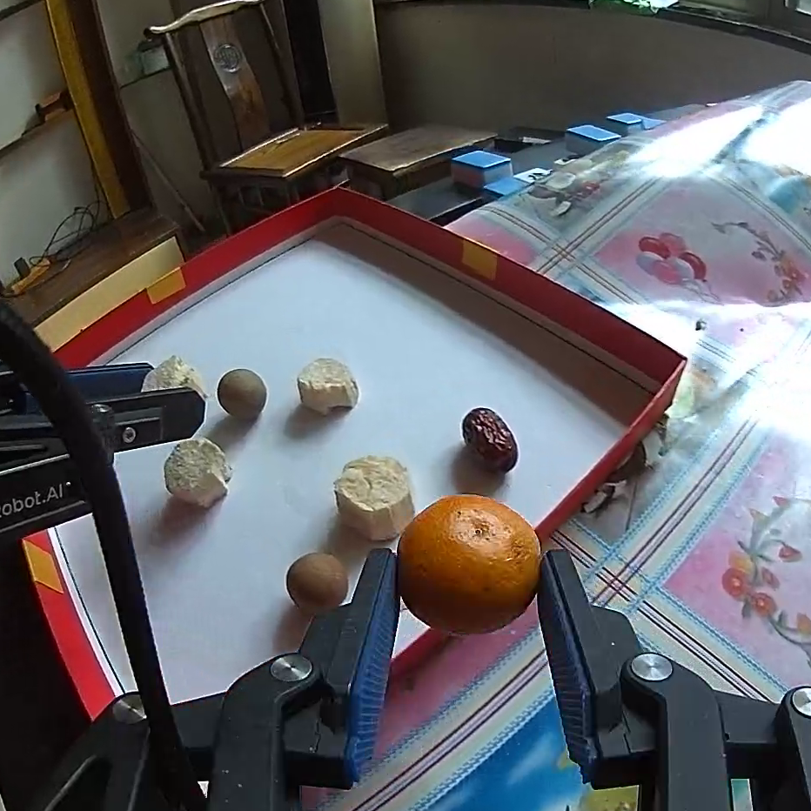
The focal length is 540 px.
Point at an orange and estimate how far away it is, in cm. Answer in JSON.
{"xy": [466, 557], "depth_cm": 11.3}
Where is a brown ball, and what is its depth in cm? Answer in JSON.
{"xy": [317, 580], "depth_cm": 17.0}
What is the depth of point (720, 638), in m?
0.17
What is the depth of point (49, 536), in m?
0.20
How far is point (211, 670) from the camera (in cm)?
16.6
